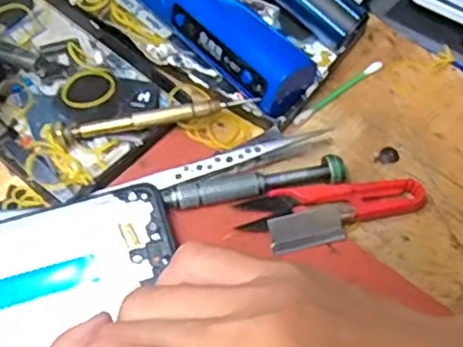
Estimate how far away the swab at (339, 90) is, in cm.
38.8
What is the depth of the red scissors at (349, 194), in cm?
34.9
